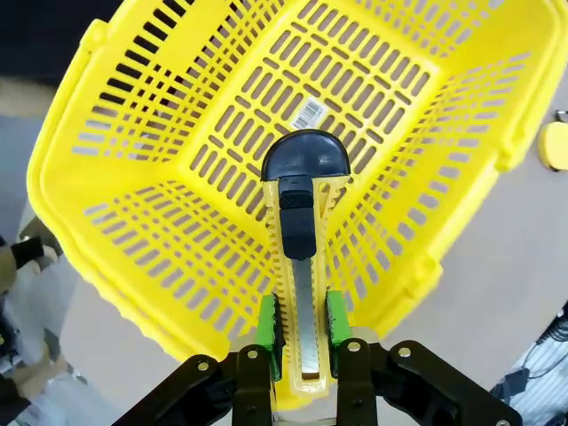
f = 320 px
The real-world distance between the utility knife seen at <299, 223> and the basket seen at <178, 253> is approximately 0.159 metres.
In this photo, of the basket seen at <178, 253> and the utility knife seen at <299, 223>, the one closer to the camera is the utility knife.
distance from point <521, 182> to point <350, 92> is roughly 0.236 metres
The estimated depth of point <521, 182> from the camera is 0.312 metres.
The depth of point <10, 180> is 1.503 metres.
From where the picture was taken, point <315, 92> is about 0.330 metres away.
Between point <397, 315> and point <315, 92>, the distance is 0.253 metres.
